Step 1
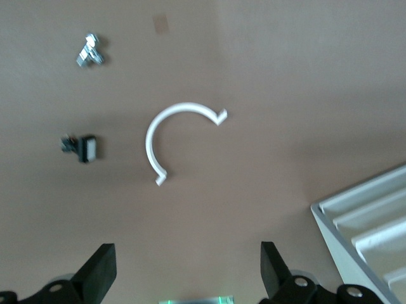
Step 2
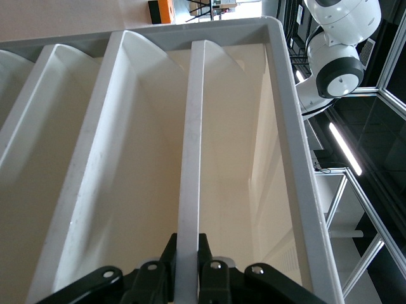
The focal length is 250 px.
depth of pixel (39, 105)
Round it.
Its depth is about 0.20 m.

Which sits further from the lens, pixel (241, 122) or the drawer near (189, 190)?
Pixel (241, 122).

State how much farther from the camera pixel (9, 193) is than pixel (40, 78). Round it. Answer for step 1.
Roughly 0.07 m farther from the camera.

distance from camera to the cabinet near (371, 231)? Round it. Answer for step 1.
0.41 m, roughly.

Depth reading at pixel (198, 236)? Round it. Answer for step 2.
Looks like 0.15 m.

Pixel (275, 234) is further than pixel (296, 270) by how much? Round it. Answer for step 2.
About 0.08 m further away.

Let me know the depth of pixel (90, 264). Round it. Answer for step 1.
Maybe 0.12 m.

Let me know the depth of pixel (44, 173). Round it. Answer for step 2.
I'd estimate 0.20 m.

